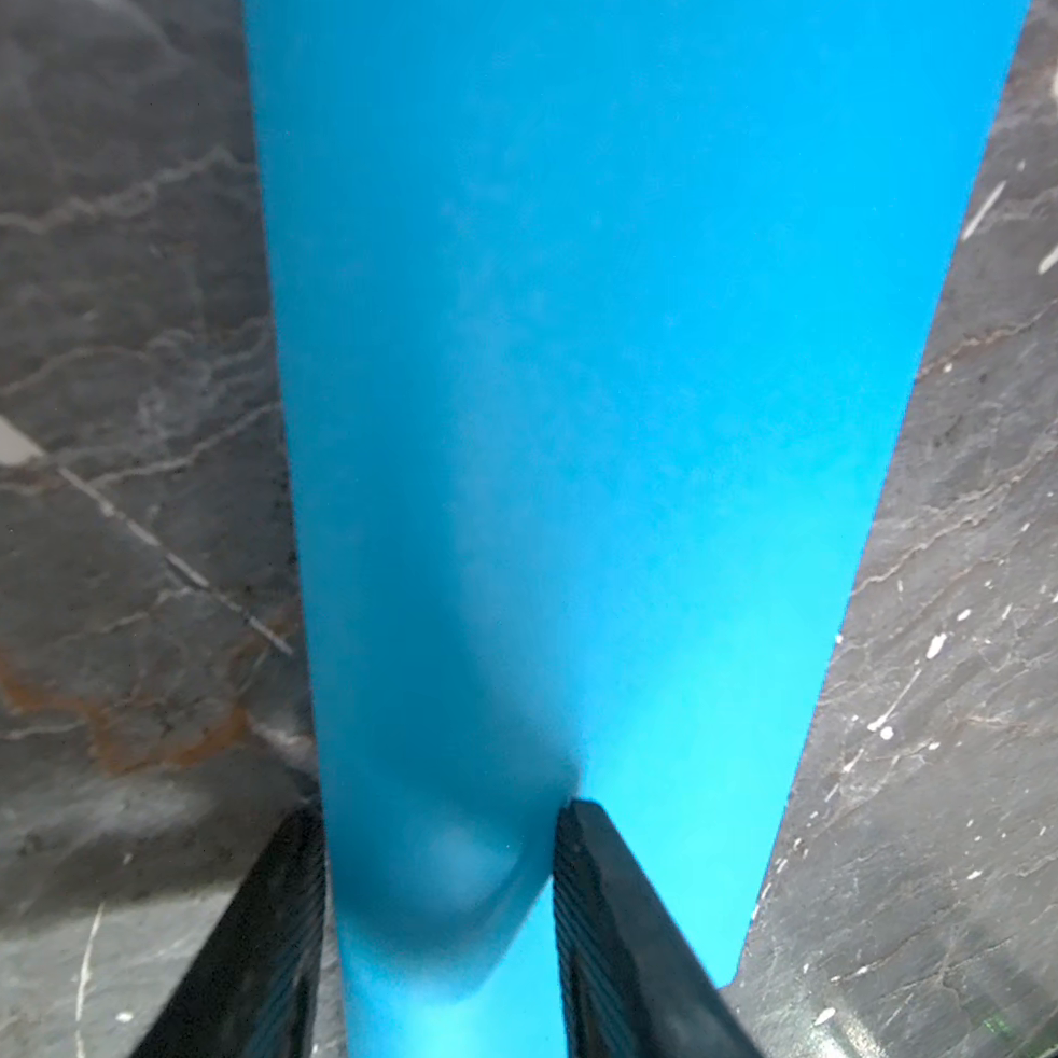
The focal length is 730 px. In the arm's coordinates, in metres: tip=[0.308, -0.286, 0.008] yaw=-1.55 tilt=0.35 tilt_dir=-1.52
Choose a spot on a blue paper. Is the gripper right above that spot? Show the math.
Blue paper: at (581, 584)
Where the gripper would land: (430, 855)
Error right in the image: about 0.019 m
Error up in the image: about 0.036 m
Image right, in the arm's axes = (cos(yaw), sin(yaw)) = (cos(-1.55), sin(-1.55)) = (0.021, -1.000)
Image up, in the arm's axes = (-sin(yaw), cos(yaw)) = (1.000, 0.021)
Move = error right * image right + error up * image up = 0.019 * (0.021, -1.000) + 0.036 * (1.000, 0.021) = (0.036, -0.018) m
New position = tip + move = (0.308, -0.286) + (0.036, -0.018) = (0.344, -0.304) m
Distance to move = sqrt(0.036^2 + (-0.018)^2) = 0.040 m
Lined up (within 0.02 m)? 0.040 >= 0.02, so no
